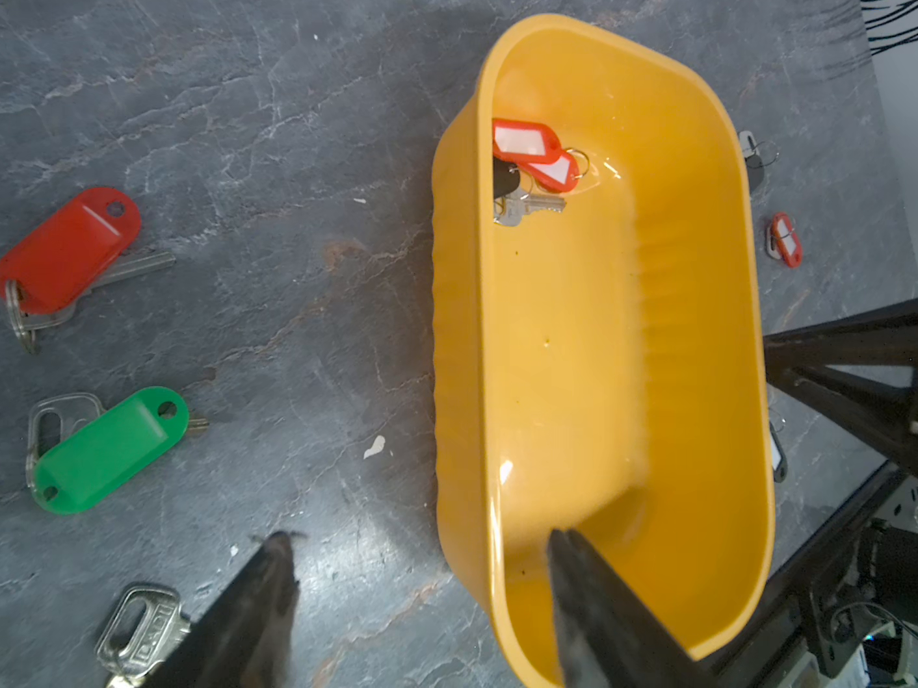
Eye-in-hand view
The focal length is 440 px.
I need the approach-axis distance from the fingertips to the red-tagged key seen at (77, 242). 3.2 in
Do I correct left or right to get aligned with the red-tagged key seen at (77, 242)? left
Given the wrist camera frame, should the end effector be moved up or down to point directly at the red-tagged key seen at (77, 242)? up
